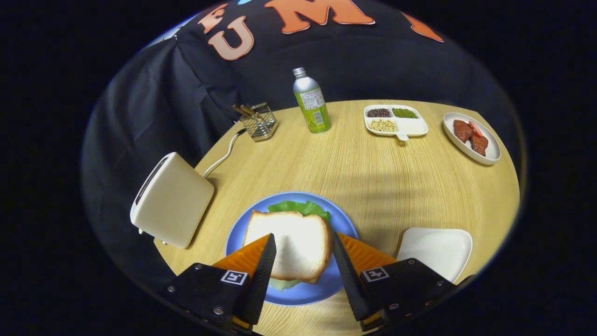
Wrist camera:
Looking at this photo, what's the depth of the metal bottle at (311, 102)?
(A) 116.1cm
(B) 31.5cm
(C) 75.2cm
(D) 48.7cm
(B) 31.5cm

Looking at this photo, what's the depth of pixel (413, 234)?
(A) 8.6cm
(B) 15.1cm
(B) 15.1cm

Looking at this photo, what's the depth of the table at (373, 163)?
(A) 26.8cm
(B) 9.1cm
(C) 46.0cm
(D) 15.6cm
(A) 26.8cm

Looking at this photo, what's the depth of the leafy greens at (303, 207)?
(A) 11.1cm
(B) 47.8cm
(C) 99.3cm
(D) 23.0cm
(D) 23.0cm

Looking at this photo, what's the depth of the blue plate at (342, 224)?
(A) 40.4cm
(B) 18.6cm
(B) 18.6cm

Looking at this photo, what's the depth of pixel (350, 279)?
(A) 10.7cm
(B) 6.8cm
(B) 6.8cm

